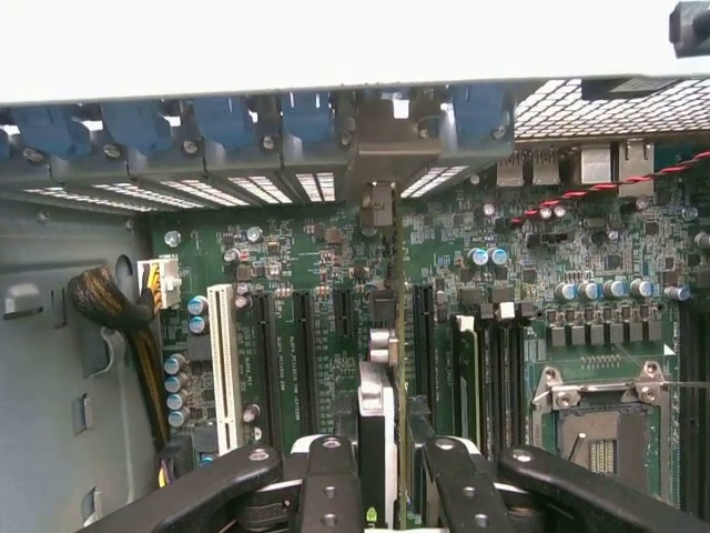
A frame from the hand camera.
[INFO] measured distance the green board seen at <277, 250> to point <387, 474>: 130 millimeters
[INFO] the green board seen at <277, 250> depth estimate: 225 millimeters
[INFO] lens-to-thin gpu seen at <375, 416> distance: 128 millimeters
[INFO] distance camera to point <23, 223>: 142 millimeters
